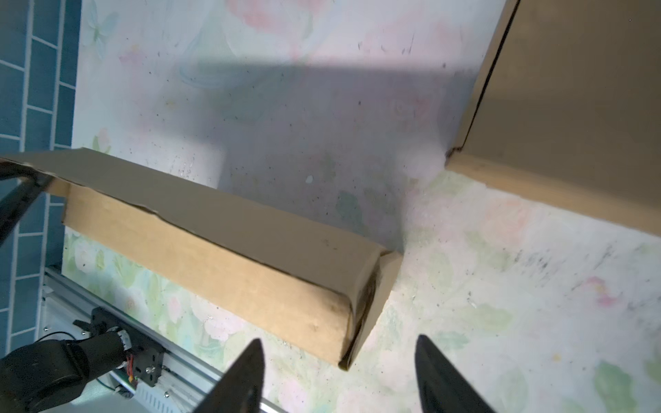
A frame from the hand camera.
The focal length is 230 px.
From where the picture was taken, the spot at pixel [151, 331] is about 0.42 m away.
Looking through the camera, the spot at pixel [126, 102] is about 0.43 m away.
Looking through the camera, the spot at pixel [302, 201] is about 0.31 m away.
